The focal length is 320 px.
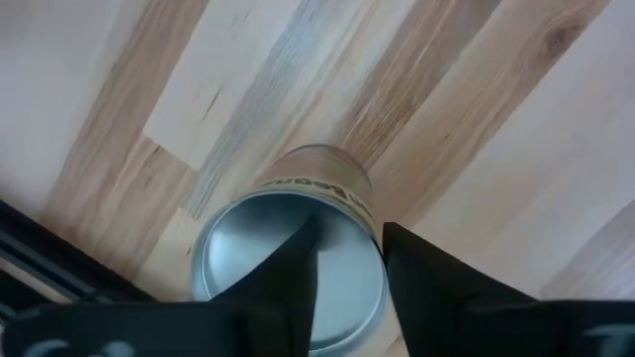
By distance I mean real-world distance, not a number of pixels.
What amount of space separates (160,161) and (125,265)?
87 mm

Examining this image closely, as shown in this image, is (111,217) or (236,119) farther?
(111,217)

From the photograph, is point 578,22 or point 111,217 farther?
point 111,217

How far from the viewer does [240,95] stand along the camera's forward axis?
196 millimetres

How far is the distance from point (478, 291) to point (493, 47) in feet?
0.531

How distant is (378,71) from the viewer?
185 mm

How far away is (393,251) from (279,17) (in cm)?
15.2

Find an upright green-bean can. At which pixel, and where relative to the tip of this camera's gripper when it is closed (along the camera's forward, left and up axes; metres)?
(340, 268), offset (-0.005, 0.004, -0.009)

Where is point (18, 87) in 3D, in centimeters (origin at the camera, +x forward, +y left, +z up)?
(20.8, 19.8, 6.1)

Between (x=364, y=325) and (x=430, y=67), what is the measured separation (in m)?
0.143

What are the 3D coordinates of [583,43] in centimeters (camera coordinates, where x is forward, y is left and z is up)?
(17.1, -14.1, 7.4)

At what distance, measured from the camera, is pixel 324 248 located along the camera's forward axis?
103 mm

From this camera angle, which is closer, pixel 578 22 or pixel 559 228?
pixel 578 22

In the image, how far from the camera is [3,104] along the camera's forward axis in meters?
0.212

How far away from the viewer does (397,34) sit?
17.9 centimetres

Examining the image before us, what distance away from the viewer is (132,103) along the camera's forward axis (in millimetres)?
203

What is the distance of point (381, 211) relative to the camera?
205 millimetres

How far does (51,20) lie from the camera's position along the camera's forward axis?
196 mm
